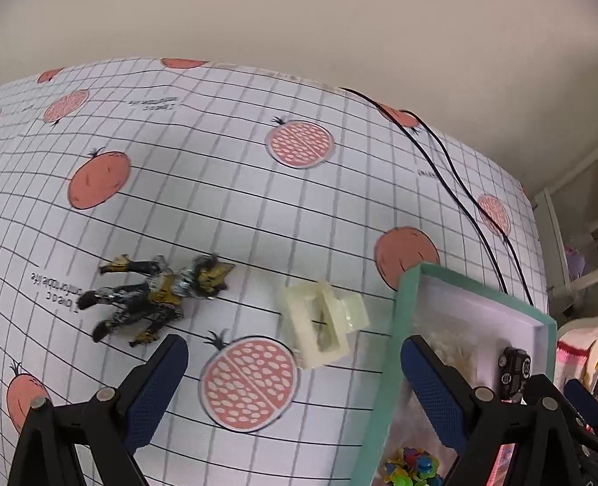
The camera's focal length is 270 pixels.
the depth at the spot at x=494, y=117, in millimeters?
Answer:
306 mm
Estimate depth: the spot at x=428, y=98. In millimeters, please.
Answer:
324 mm
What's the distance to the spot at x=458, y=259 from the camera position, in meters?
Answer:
0.234 m
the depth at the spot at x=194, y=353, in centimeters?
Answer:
15.7 cm
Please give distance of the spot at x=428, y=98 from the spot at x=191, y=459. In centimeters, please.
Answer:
48.4 cm
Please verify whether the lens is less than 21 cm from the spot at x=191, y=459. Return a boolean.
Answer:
True
